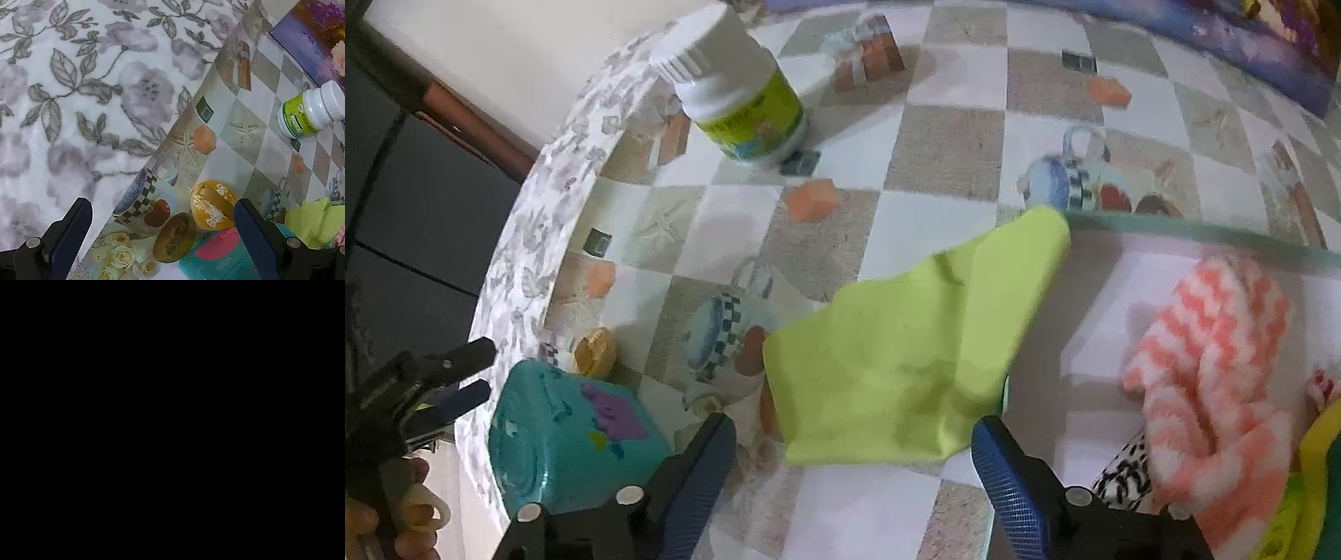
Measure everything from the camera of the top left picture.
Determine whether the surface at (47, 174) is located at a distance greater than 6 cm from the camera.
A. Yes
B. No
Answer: A.
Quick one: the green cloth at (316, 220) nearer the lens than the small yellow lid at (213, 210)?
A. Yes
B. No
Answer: B.
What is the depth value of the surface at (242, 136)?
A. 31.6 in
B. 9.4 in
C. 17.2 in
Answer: B.
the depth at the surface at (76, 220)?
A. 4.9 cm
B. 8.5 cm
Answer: B.
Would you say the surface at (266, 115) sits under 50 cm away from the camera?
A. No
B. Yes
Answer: B.
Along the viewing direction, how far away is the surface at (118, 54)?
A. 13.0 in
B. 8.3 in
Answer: B.
